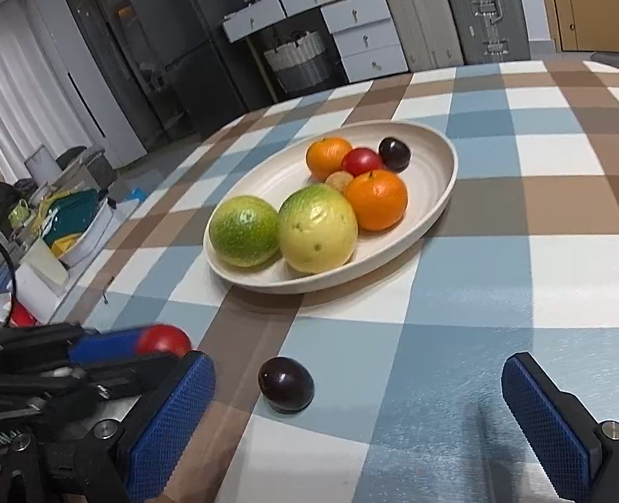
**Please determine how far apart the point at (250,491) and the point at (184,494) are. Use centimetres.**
4.2 cm.

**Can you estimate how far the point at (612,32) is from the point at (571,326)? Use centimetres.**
238.1 cm.

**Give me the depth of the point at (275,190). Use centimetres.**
32.2 cm.

